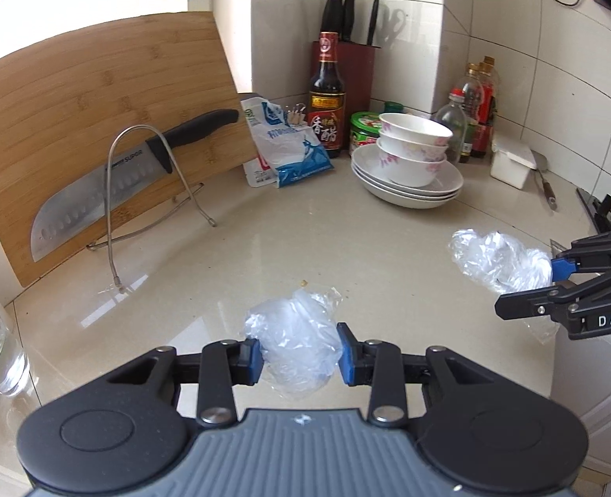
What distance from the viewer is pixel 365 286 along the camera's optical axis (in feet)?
0.956

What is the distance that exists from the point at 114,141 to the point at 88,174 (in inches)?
1.75

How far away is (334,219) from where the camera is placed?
38.2 cm

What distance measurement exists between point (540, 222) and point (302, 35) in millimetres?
591

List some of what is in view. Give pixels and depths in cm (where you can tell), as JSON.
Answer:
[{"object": "crumpled clear plastic wad", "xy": [296, 345]}, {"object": "blue-and-white pouch", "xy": [290, 153], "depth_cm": 43.8}, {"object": "wire stand", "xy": [149, 184]}, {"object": "knife", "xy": [121, 180], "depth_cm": 26.2}, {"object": "dark sauce bottle", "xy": [326, 94], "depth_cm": 46.5}, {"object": "pale countertop", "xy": [345, 247], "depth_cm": 33.9}]

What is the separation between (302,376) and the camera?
0.112m

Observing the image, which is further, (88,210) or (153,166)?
(153,166)

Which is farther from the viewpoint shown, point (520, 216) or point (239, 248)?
point (520, 216)

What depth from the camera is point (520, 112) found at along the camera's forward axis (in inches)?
26.79

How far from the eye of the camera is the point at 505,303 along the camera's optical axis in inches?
5.97

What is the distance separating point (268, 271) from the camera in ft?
1.001

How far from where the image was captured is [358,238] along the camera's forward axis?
1.164 feet

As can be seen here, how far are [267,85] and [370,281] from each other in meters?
0.411

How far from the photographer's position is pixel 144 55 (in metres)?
0.259

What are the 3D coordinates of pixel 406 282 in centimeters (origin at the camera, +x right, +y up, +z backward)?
(10.8, -3.6, -29.8)

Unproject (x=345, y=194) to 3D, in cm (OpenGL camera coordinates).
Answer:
(6.0, 8.1, -43.6)

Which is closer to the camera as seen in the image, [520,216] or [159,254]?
[159,254]

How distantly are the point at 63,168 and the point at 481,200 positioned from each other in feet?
2.015
